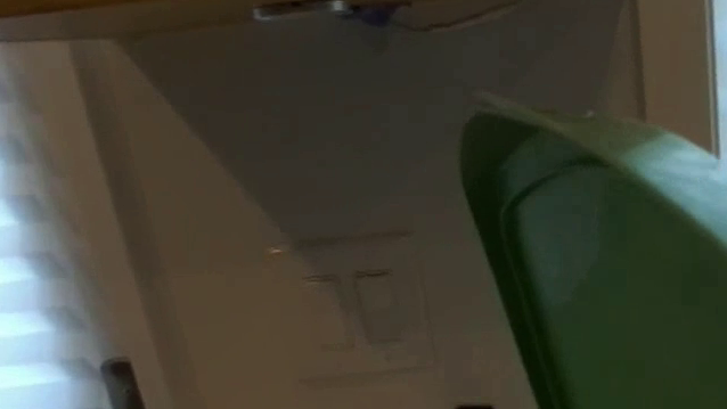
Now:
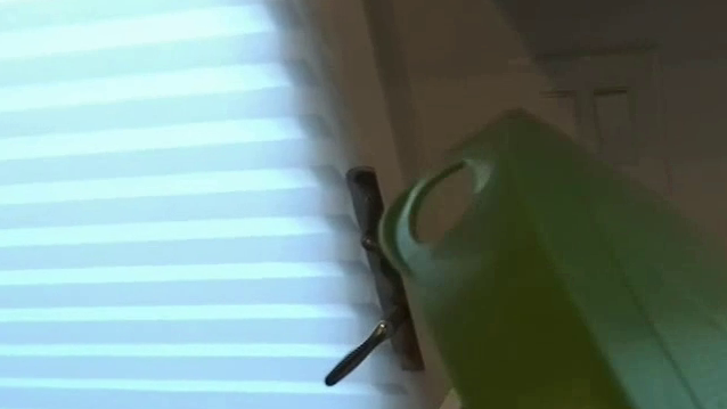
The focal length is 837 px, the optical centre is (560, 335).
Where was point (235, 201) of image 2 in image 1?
out of view
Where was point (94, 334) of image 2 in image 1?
out of view
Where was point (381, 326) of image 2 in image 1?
out of view
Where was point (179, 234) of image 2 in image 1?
out of view
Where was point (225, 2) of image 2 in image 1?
out of view
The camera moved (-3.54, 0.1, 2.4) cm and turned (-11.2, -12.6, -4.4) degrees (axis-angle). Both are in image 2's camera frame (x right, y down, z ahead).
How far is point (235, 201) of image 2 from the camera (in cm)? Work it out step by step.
In image 1: out of view, so can't triangulate
Depth ≈ 87.1 cm
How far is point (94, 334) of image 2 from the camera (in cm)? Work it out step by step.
In image 1: out of view, so can't triangulate
Depth ≈ 102.8 cm
